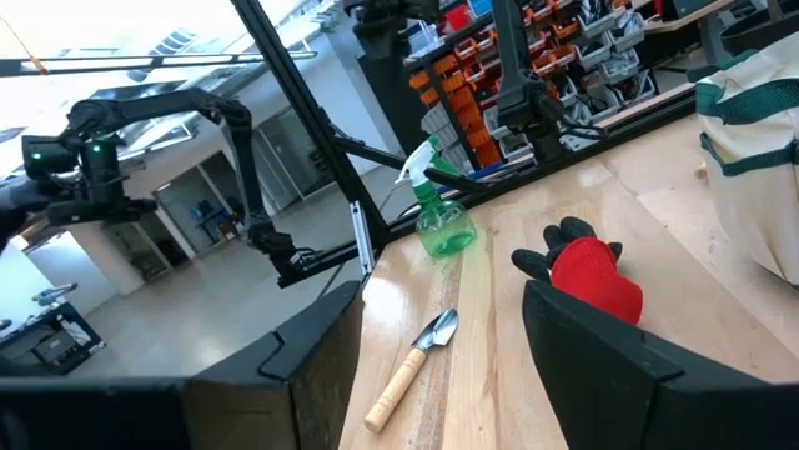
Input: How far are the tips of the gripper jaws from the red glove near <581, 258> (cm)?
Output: Estimated at 26.2 cm.
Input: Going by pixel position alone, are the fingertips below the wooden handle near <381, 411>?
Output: No.
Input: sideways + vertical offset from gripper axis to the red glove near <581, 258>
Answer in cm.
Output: It's 13.7 cm to the right and 8.5 cm down.
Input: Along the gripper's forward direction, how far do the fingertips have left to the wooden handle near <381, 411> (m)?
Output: The wooden handle near <381, 411>: 0.186 m.
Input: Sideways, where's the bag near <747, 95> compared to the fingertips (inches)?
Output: About 7.9 in to the right.
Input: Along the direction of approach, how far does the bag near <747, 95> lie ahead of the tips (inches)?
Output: Roughly 6.3 in ahead of the tips.
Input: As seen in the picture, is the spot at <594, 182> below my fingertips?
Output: No.
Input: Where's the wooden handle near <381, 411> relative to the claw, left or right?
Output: Easy: left.
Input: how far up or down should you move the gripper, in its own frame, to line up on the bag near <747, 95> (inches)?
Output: The TCP, moving up or down in gripper coordinates to center on the bag near <747, 95>, needs to go 1.8 in up.
